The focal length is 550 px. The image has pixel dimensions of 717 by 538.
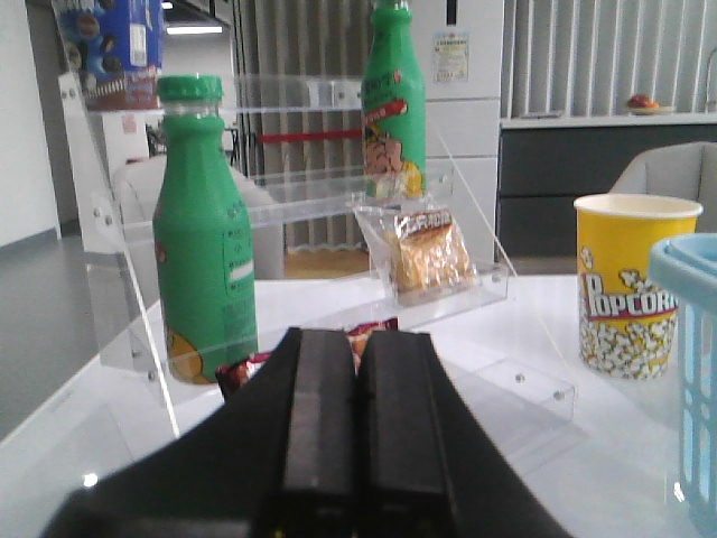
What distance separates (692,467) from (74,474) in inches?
18.45

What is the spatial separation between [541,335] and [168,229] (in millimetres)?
508

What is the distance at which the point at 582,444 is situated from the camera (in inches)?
18.69

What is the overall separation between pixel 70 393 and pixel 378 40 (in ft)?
1.586

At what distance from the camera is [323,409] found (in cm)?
8.7

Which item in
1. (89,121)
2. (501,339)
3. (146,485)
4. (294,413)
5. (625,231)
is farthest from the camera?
(501,339)

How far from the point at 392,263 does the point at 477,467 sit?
428mm

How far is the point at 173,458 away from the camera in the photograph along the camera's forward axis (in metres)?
0.070

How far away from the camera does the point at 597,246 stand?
566 mm

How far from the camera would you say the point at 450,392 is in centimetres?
9.3

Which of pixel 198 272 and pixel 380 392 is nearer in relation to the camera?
pixel 380 392

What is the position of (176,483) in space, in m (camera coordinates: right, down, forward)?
(-0.022, 0.028, 0.066)

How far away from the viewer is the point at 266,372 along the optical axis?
0.312ft

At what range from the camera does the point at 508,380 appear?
1.937ft

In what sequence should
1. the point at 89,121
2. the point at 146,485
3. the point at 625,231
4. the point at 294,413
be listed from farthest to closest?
the point at 625,231 → the point at 89,121 → the point at 294,413 → the point at 146,485

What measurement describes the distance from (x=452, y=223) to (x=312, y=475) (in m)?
0.471

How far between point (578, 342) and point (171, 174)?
0.526m

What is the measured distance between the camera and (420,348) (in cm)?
10.7

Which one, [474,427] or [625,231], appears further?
[625,231]

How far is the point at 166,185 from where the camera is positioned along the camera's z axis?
1.216ft

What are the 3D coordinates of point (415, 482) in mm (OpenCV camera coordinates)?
(7, 30, 71)

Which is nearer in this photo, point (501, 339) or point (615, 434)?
point (615, 434)

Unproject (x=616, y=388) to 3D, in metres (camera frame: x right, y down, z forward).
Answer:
(0.264, 0.148, 0.567)
